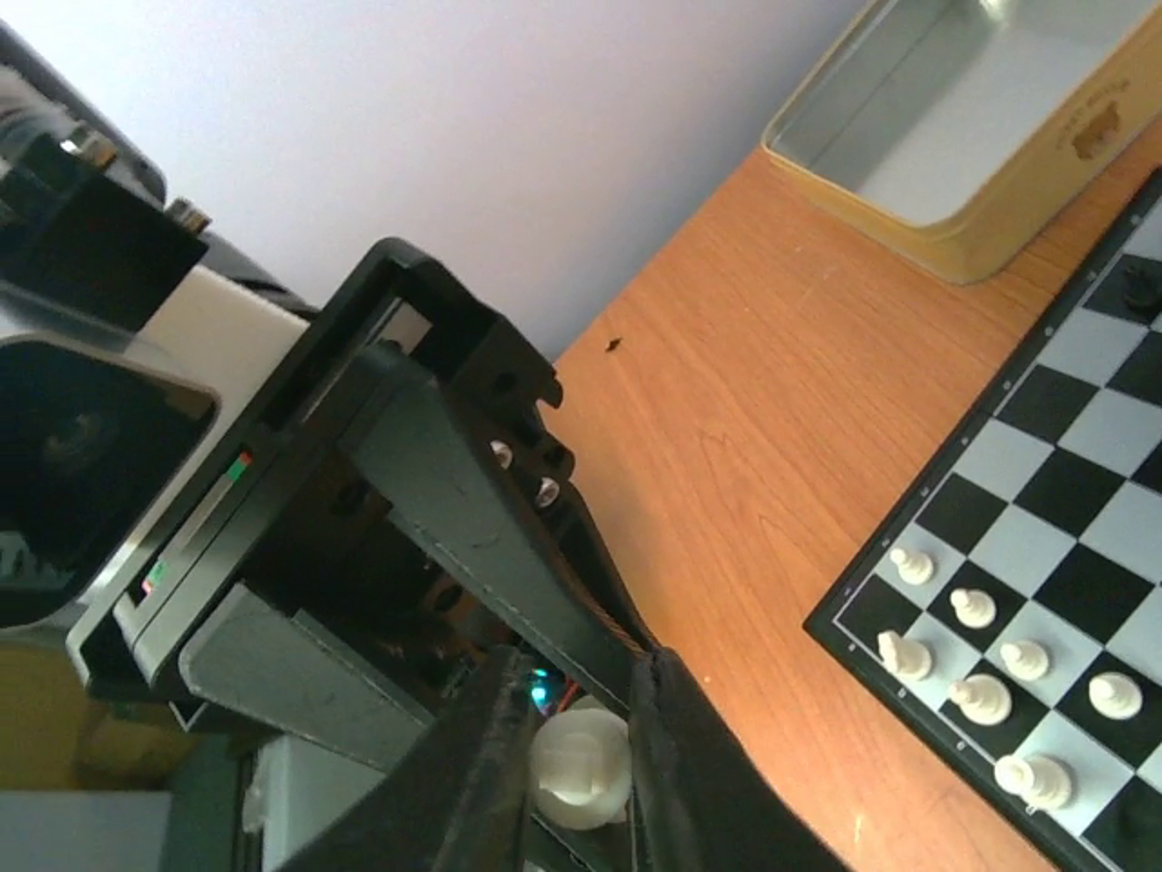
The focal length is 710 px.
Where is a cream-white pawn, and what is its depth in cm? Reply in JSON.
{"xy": [1039, 780], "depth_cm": 26.6}
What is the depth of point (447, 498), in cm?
11.4
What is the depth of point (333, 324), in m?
0.133
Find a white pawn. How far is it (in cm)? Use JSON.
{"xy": [905, 658], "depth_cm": 31.0}
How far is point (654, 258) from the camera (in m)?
0.622
